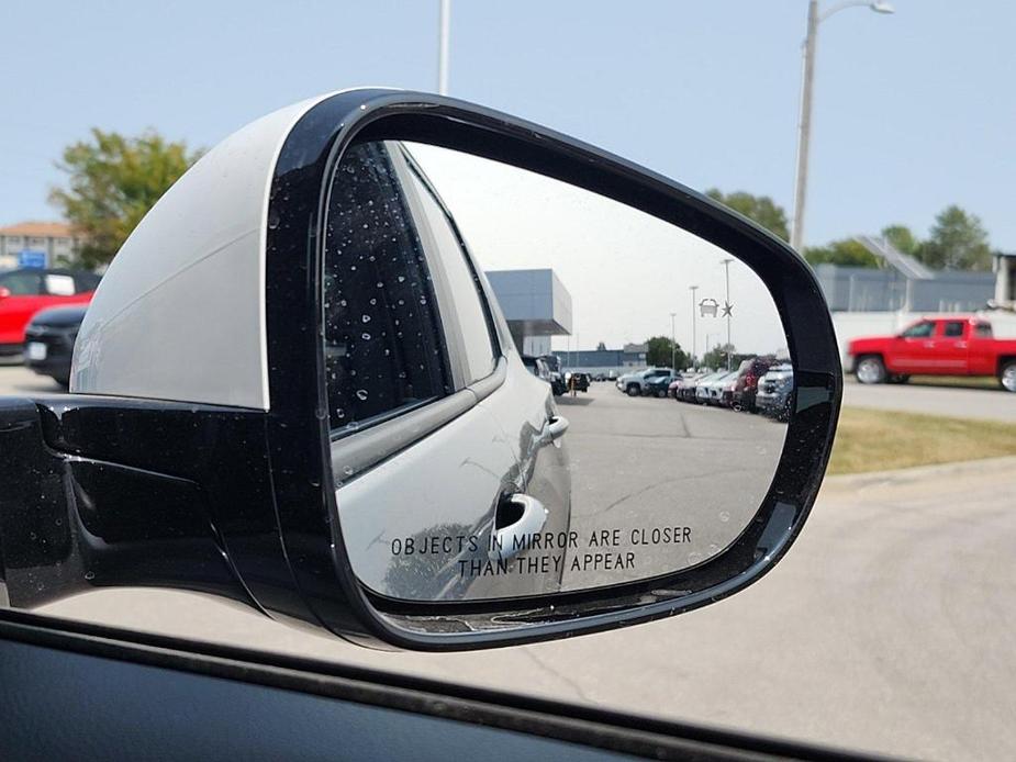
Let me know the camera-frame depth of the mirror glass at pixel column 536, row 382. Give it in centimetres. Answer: Roughly 62.7 cm from the viewpoint.
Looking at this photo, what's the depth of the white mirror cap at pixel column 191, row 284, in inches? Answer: The white mirror cap at pixel column 191, row 284 sits about 21.8 in away.
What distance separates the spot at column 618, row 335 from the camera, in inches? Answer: Roughly 24.7 in from the viewpoint.
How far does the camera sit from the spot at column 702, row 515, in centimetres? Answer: Looks like 67.1 cm.
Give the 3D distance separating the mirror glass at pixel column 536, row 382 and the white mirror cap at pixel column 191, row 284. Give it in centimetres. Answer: I get 14.5 cm.
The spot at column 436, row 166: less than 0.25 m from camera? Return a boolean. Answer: false
